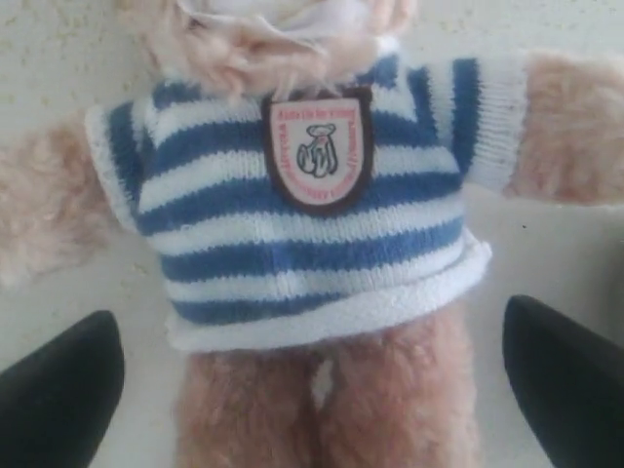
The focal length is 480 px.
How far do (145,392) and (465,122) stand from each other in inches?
7.16

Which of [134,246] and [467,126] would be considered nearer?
[467,126]

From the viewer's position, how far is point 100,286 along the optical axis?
218 millimetres

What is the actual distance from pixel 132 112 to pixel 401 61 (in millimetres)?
86

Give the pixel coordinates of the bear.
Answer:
[312,244]

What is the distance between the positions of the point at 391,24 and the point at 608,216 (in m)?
0.191

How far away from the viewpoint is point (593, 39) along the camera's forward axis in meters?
0.230

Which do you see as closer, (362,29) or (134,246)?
(362,29)

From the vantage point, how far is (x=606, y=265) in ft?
0.857

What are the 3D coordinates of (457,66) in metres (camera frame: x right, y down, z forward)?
(0.046, -0.045, 0.151)

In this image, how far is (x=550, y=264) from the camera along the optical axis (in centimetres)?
25.3

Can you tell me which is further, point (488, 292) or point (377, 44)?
point (488, 292)

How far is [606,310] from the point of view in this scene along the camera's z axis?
259mm

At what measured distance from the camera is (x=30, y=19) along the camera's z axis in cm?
20.3

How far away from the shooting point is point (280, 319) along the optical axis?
137 millimetres

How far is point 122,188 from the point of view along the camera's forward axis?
5.99 inches

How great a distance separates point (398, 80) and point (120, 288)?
6.07 inches

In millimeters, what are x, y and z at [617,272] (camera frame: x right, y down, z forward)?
(166, 32, 262)
